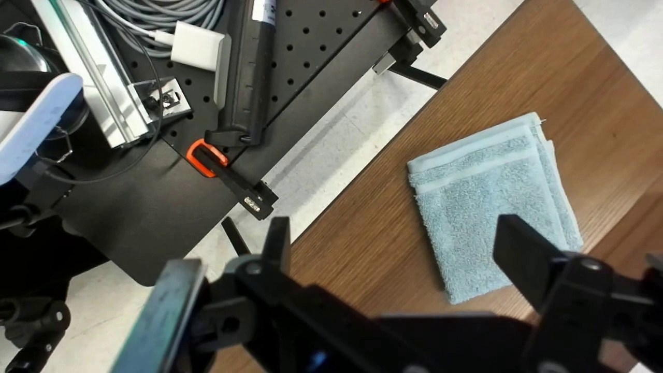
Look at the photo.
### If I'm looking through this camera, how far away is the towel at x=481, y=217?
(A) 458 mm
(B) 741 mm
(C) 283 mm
(A) 458 mm

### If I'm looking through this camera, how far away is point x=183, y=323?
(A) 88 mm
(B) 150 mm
(A) 88 mm

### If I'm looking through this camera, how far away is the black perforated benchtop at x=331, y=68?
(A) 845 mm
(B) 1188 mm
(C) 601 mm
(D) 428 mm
(D) 428 mm

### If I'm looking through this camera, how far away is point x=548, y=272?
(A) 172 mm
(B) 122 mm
(B) 122 mm

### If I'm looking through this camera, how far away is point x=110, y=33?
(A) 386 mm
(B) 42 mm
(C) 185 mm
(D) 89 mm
(A) 386 mm

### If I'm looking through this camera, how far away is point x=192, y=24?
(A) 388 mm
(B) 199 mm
(A) 388 mm

